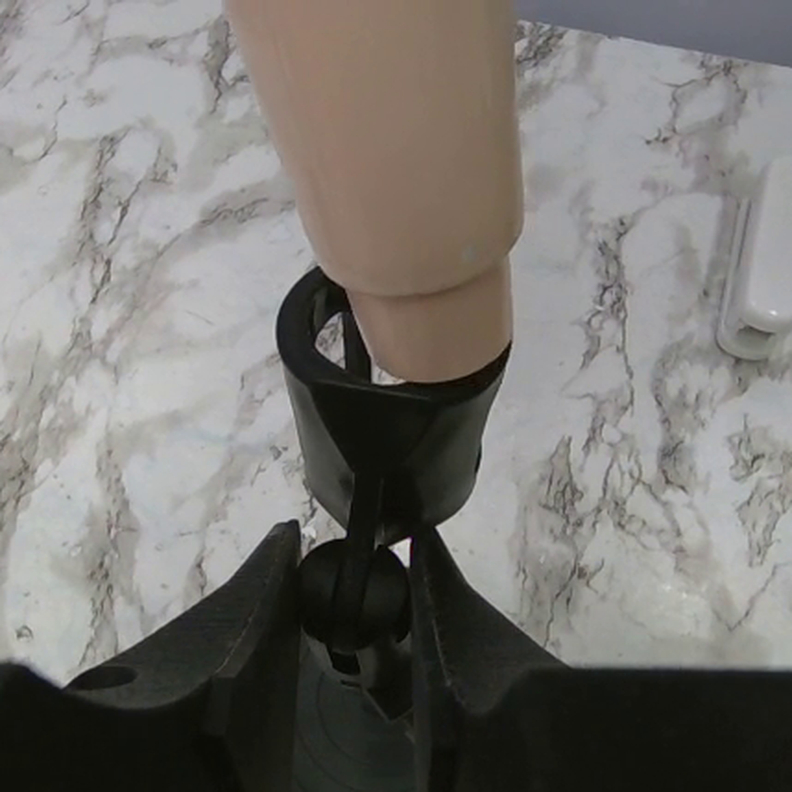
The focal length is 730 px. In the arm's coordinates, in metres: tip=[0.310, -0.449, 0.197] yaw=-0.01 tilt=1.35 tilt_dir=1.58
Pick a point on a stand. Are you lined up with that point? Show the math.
Stand: pixel (346, 600)
Spot straight below the gripper: (357, 543)
Gap right in the image ≈ 0.000 m
Gap up in the image ≈ -0.016 m
Image right, in the arm's axes = (cos(yaw), sin(yaw)) = (cos(-0.01), sin(-0.01)) = (1.000, -0.010)
Image up, in the arm's axes = (-sin(yaw), cos(yaw)) = (0.010, 1.000)
Move = gap right × image right + gap up × image up = 0.000 × (1.000, -0.010) + (-0.016) × (0.010, 1.000) = (0.000, -0.016) m
New position = tip + move = (0.310, -0.449) + (0.000, -0.016) = (0.310, -0.465) m
Length of the move = √(0.000² + (-0.016)²) = 0.016 m
Lined up (within 0.02 m)? 0.016 < 0.02, so yes
